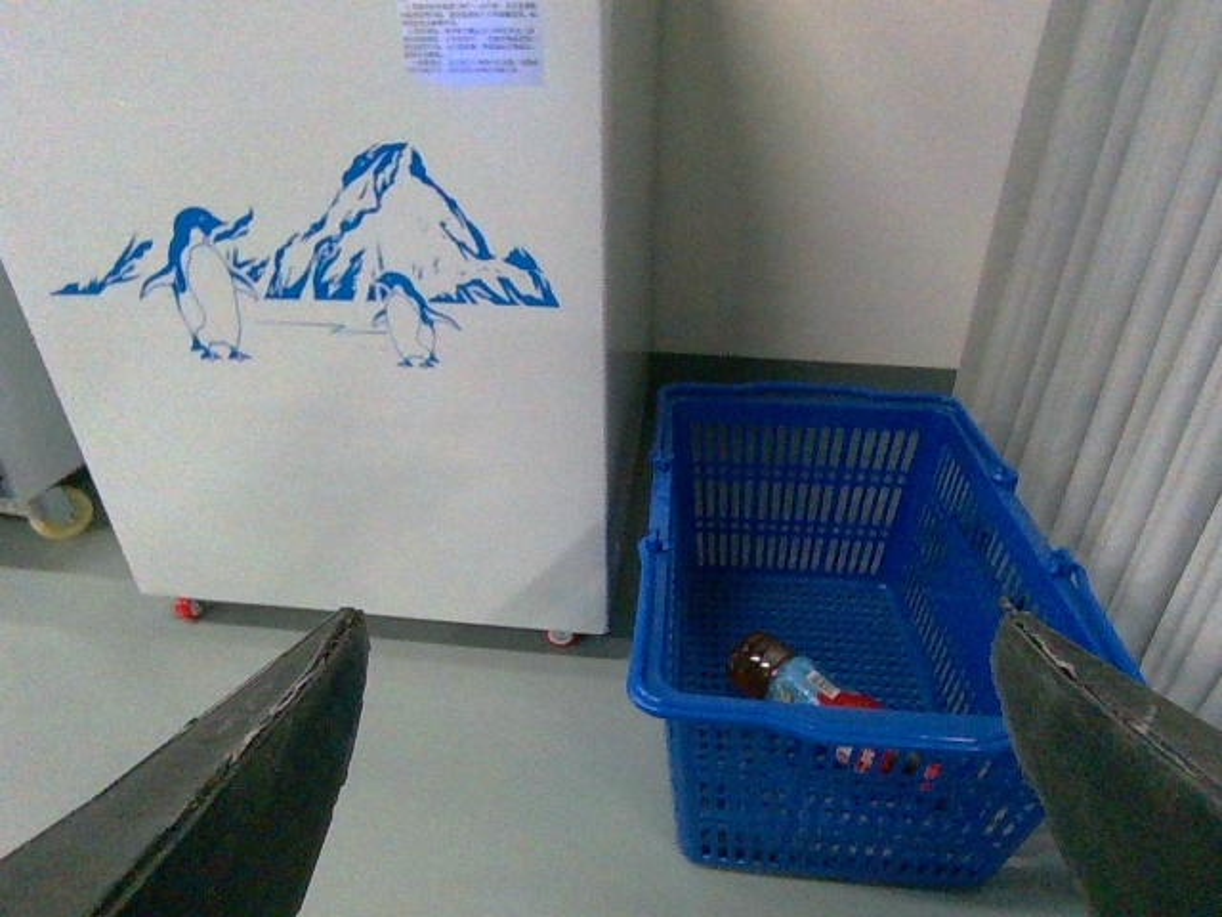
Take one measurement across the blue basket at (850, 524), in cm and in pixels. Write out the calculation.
Actual size ≈ 47.3 cm
Edges: (867, 879), (907, 395)
Size in pixels = √((907 − 867)² + (879 − 395)²) = 486 px
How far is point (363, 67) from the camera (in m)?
0.508
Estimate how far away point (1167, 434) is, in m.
0.592
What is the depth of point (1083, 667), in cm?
8.6
